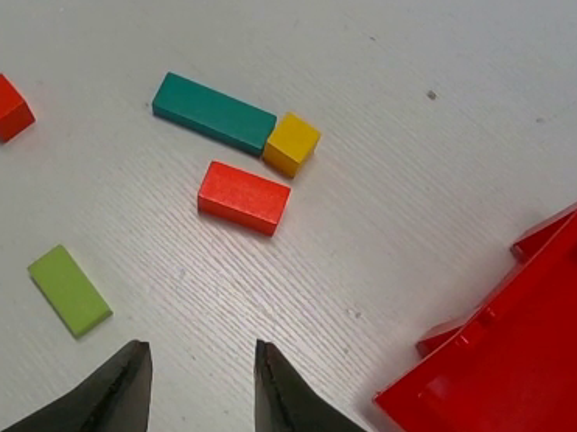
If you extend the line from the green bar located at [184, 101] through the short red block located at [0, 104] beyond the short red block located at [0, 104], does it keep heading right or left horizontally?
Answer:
left
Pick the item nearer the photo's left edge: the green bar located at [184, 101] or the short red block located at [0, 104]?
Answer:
the short red block
